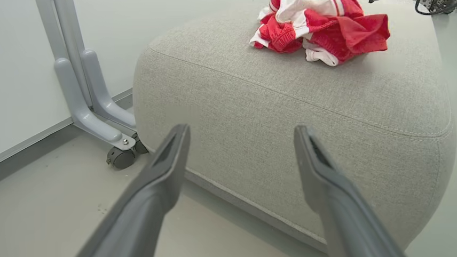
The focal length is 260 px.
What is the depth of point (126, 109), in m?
0.783
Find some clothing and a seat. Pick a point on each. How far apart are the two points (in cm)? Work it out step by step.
Clothing: at (320, 16), depth ≈ 38.7 cm
Seat: at (309, 111), depth ≈ 35.6 cm
Difference in the image plane ≈ 14.5 cm
Depth difference = 38.7 - 35.6 = 3.1 cm
Distance = sqrt(difference in the image plane^2 + depth difference^2) = sqrt(14.5^2 + 3.1^2) = 14.8 cm
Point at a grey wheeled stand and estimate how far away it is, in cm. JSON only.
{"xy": [79, 79], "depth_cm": 66.2}
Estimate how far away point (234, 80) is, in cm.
40.1
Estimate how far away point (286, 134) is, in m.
0.368
